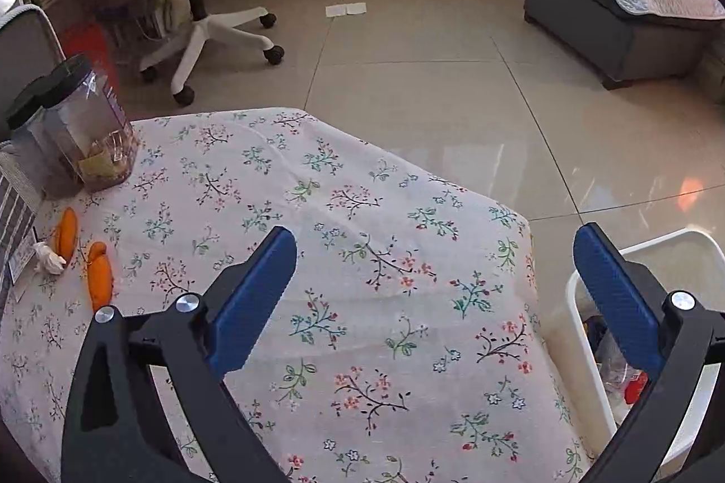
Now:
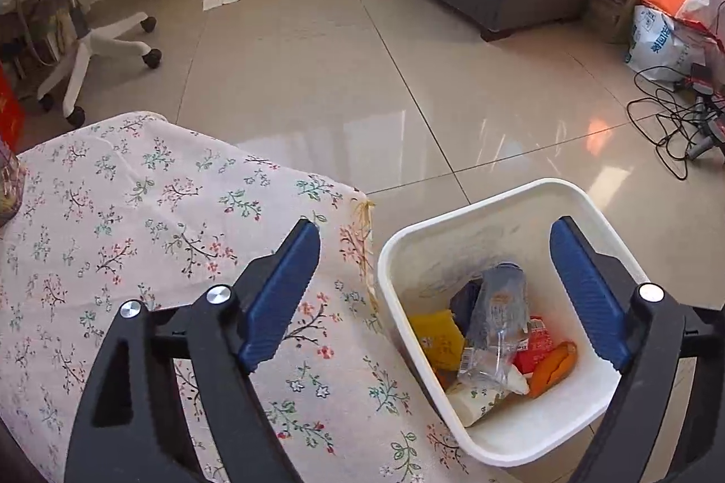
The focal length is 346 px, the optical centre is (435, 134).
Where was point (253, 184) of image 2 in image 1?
[444, 204]
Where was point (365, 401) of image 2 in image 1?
[551, 412]
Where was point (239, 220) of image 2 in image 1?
[435, 239]
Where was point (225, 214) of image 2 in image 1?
[417, 230]
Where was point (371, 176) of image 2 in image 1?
hidden
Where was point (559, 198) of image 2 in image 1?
[698, 247]
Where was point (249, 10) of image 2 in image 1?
[374, 24]
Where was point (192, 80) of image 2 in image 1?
[318, 84]
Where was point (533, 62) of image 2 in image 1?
[649, 115]
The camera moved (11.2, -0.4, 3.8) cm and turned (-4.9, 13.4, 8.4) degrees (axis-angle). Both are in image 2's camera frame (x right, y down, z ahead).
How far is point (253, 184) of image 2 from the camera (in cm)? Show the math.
Match in image 1: (444, 204)
Lens distortion: too large to triangulate
Depth ≈ 29.8 cm
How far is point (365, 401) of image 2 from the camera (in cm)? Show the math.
Match in image 1: (551, 412)
Lens distortion: too large to triangulate
Depth ≈ 17.5 cm
